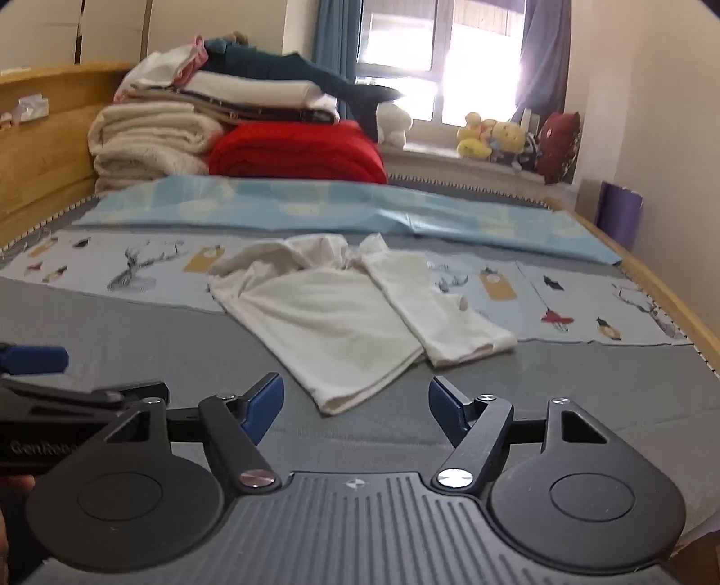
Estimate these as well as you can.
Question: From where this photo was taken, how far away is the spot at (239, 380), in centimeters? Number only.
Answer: 40.2

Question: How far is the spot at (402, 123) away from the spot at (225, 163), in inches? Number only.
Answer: 34.7

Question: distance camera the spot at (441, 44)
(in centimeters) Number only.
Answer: 179.8

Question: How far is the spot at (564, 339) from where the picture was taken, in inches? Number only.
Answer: 20.5

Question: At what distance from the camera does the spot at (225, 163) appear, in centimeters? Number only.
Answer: 97.5

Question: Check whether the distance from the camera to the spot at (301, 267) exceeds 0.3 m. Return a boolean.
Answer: true

